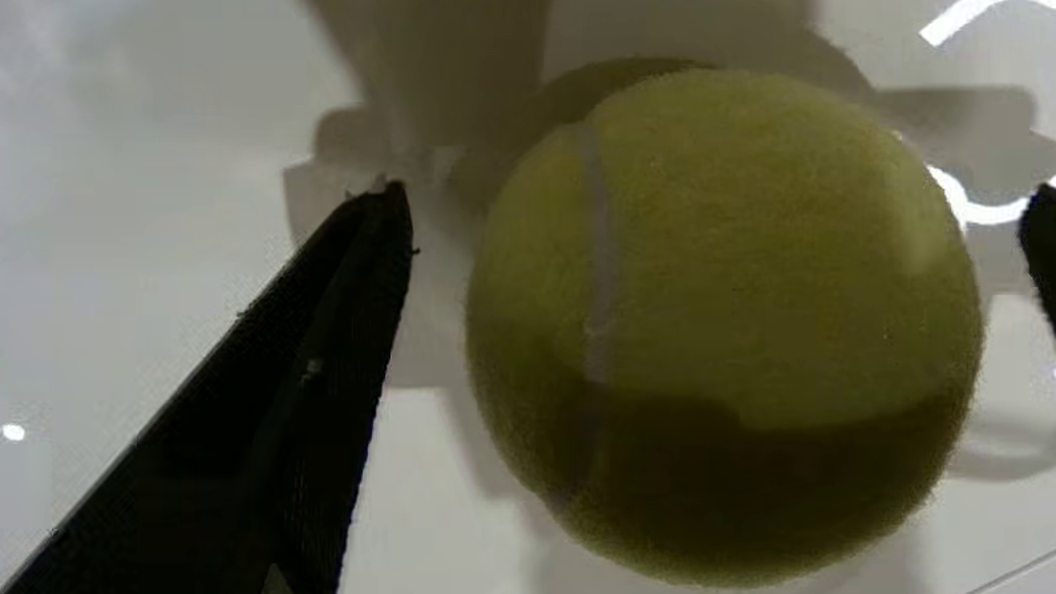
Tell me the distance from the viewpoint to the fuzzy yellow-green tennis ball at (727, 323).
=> Close to 86 mm.
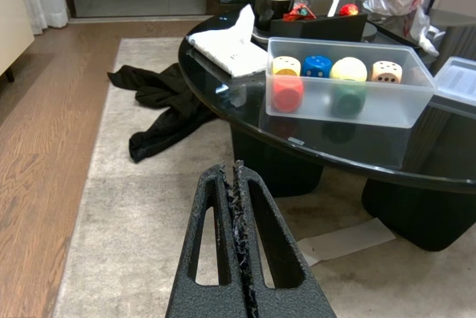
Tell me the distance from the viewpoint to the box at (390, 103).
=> Close to 566 mm.
